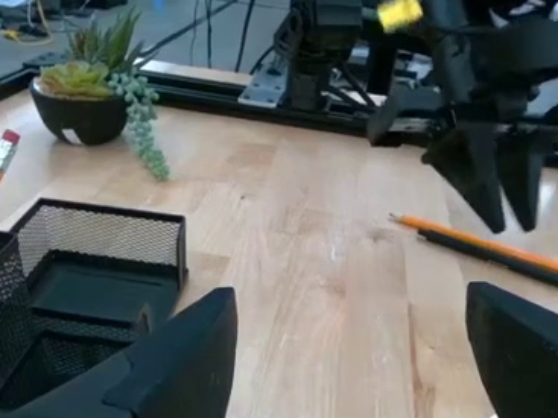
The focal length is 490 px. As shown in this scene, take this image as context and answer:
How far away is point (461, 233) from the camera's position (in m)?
0.424

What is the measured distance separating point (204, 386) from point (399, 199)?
430 mm

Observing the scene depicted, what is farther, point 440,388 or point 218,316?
point 440,388

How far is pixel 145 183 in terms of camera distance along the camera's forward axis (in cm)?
48.0

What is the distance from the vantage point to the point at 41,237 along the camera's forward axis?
0.354 metres

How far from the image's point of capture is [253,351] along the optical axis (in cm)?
30.9

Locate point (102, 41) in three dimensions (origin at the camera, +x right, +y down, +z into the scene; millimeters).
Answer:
(-188, -179, 538)

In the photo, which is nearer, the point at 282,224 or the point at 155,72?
the point at 282,224

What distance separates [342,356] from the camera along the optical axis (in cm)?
30.9

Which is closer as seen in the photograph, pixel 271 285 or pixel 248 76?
pixel 271 285

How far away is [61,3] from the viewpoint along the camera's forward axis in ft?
14.171

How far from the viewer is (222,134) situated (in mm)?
595

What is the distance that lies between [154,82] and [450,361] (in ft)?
1.780

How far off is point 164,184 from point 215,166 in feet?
0.209

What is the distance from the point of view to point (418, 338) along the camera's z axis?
32.8 cm

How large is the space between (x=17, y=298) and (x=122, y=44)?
36.9cm

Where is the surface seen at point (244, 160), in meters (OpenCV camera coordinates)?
(-0.037, -0.052, 0.538)

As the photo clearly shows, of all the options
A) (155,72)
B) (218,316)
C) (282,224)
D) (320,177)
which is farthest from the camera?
(155,72)

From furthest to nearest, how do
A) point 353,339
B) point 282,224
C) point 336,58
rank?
point 336,58, point 282,224, point 353,339

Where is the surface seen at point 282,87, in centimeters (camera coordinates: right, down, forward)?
(0.5, -16.4, 67.1)

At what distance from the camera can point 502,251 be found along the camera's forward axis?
1.333 feet

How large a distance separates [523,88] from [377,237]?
166mm

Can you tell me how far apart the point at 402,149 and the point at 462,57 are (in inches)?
10.06
